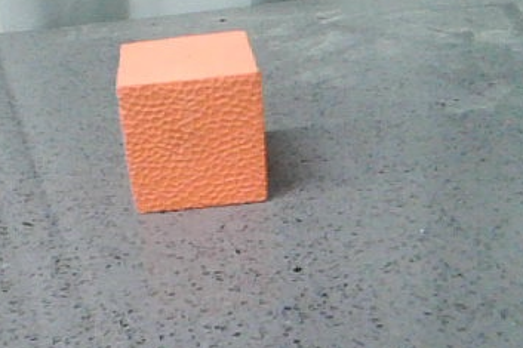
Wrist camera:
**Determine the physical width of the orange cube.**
Approx. 58 mm.

